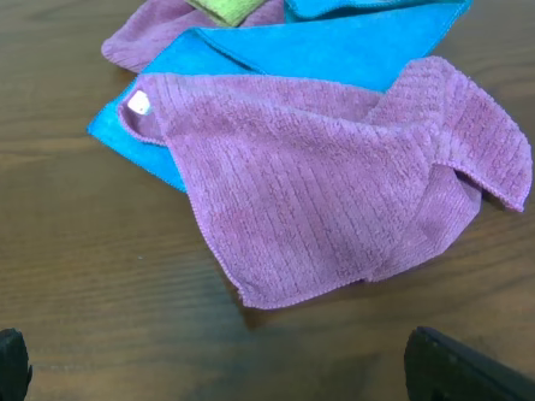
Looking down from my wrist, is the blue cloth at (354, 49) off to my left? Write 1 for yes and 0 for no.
0
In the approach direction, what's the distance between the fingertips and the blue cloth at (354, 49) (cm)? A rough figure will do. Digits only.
26
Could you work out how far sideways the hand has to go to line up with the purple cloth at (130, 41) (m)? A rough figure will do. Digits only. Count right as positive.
-0.08
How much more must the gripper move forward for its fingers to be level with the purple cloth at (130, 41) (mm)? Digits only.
338
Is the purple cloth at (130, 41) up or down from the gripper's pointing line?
up
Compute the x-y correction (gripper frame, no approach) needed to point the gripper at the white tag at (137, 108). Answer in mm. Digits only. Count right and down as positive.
-57, -22
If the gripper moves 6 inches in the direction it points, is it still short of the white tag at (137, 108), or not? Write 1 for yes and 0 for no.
1
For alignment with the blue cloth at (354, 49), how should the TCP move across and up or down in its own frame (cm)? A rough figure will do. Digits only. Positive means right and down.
11, -6
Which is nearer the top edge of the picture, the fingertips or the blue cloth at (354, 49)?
the blue cloth at (354, 49)
